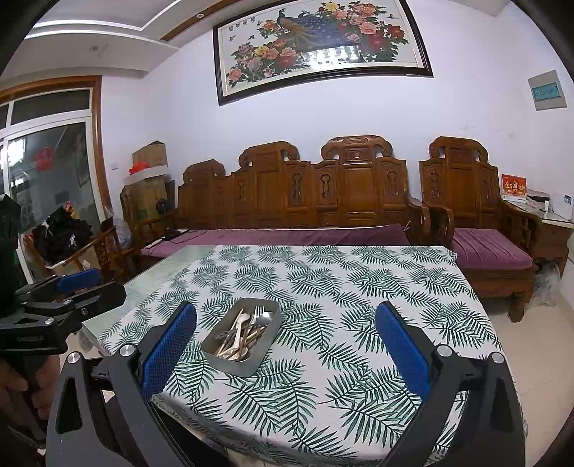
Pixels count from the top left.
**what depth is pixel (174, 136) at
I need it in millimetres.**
About 1969 mm from the camera.

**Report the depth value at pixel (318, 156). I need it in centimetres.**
Depth: 157.2 cm.

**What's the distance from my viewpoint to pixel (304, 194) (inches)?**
It's about 63.9 in away.

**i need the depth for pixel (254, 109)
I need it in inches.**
Estimated at 63.0 in.

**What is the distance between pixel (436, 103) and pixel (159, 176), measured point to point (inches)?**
Approximately 102.2 in.

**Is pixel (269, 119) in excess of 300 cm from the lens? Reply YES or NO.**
NO.

